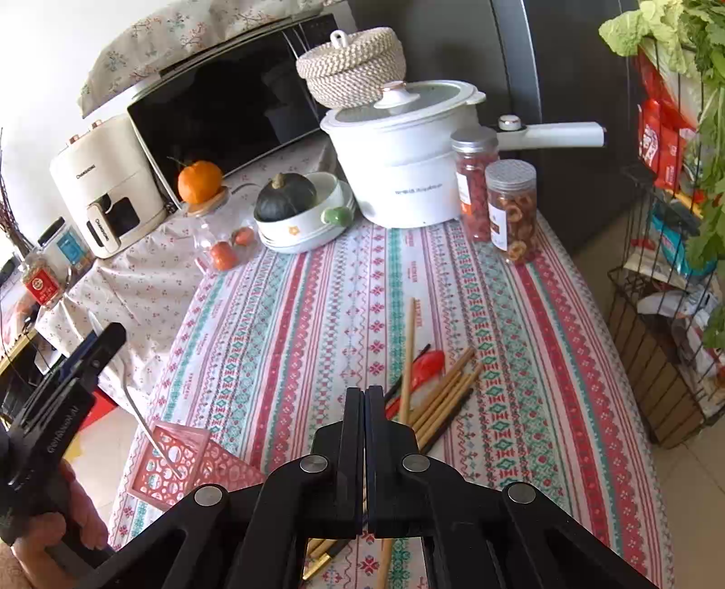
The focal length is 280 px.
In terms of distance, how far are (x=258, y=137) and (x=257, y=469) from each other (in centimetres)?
60.7

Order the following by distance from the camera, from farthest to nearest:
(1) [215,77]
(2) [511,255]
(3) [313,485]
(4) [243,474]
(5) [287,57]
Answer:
1. (5) [287,57]
2. (1) [215,77]
3. (2) [511,255]
4. (4) [243,474]
5. (3) [313,485]

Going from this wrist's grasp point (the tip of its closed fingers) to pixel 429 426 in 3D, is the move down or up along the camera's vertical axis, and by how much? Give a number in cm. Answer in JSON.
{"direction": "down", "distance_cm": 7.3}

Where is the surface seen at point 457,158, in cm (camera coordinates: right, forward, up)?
(11.5, 37.1, 18.0)

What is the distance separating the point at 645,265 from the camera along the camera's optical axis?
1.162 feet

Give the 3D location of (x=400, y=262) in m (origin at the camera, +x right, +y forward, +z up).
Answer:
(0.051, 0.459, 0.059)

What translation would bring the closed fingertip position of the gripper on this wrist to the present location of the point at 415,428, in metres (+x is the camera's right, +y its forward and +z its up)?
(0.045, 0.157, -0.075)

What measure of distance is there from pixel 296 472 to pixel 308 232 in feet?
1.499

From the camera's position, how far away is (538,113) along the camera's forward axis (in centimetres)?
46.7

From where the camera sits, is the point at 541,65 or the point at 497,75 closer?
the point at 541,65

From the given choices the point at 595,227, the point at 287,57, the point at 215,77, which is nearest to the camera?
the point at 215,77

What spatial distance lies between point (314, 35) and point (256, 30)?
121mm

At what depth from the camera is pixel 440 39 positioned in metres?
0.532

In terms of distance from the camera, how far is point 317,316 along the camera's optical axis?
43.3 cm

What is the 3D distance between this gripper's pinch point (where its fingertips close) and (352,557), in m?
0.194

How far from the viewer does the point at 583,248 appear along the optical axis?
0.754 m

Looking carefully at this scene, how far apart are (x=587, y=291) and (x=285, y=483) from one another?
1.284 feet

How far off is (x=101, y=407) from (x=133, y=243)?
640 mm

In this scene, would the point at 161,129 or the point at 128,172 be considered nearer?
the point at 161,129

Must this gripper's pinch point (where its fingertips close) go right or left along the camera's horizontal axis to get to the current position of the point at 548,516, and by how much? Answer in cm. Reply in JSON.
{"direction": "right", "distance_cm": 4.0}

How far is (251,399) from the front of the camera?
369 millimetres

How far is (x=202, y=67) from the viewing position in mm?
458

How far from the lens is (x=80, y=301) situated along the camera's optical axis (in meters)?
0.604

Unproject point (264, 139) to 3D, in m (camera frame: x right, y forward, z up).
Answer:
(-0.207, 0.613, 0.344)

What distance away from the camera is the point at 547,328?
12.42 inches

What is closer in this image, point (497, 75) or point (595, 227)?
point (497, 75)

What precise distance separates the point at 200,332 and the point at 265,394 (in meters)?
0.188
